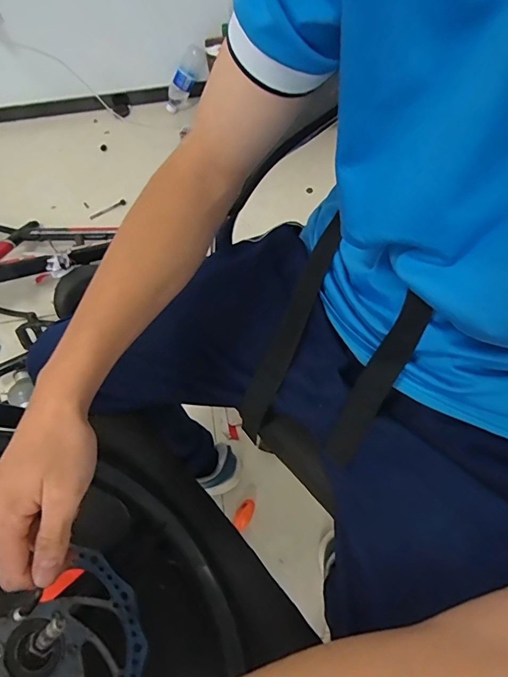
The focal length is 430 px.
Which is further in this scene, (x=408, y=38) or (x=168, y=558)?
(x=168, y=558)

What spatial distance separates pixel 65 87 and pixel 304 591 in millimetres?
1544

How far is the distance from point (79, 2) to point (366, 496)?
1.344 meters

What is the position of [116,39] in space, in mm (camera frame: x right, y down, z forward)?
(-404, -878, 1246)

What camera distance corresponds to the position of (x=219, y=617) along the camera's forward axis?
0.413 m

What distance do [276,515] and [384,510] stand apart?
52.1 cm

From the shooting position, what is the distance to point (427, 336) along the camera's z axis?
38.1 cm

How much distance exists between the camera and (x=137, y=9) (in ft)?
3.939

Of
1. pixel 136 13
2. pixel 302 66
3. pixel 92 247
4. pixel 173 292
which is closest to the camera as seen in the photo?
pixel 302 66

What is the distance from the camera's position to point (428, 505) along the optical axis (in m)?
0.400

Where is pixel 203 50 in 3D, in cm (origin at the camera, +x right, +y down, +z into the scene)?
(-16.2, -92.4, 136.5)

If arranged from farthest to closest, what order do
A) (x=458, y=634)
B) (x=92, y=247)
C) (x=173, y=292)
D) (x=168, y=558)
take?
(x=92, y=247) > (x=168, y=558) > (x=173, y=292) > (x=458, y=634)

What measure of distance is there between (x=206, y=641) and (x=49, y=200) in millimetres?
1267

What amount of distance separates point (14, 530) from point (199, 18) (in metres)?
1.563

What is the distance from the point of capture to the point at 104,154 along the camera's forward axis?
138.4 cm

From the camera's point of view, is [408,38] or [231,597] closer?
[408,38]

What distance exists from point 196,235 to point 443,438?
31.0cm

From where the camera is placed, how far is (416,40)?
0.230 m

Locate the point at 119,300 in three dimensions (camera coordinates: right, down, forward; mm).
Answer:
(-105, -29, 332)

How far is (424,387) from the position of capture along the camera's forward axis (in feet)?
1.359

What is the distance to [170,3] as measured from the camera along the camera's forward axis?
125.2 centimetres

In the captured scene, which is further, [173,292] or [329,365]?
[329,365]

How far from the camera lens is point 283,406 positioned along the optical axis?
0.492 metres
